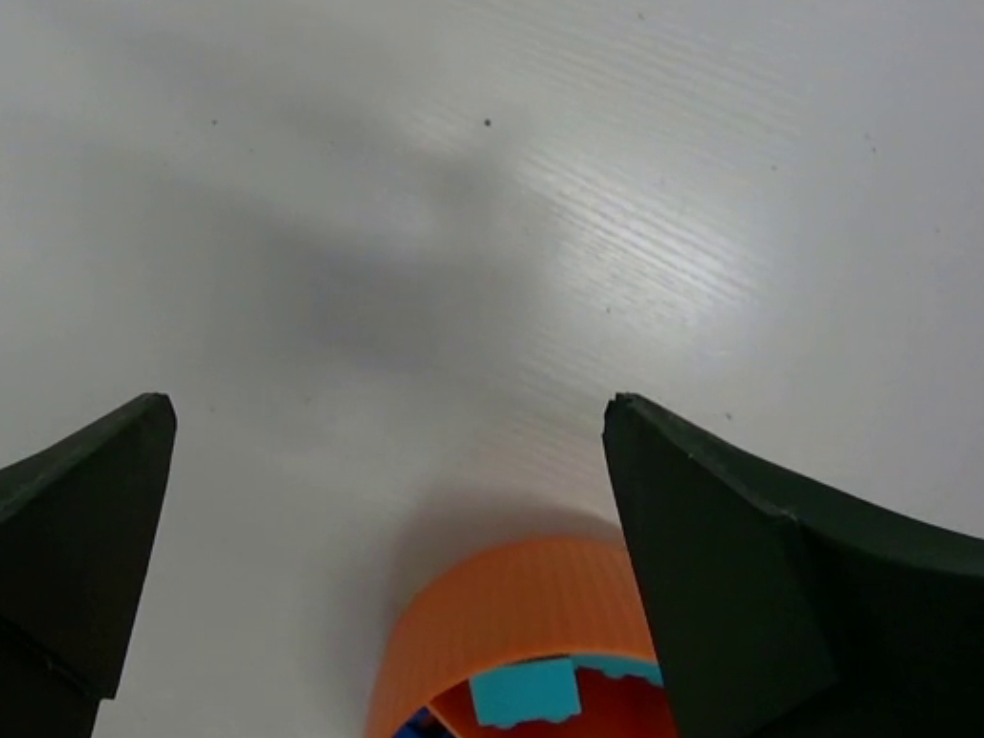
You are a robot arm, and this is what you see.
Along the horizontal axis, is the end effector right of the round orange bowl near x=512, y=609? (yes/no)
No

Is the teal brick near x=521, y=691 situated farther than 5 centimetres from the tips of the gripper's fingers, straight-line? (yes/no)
Yes

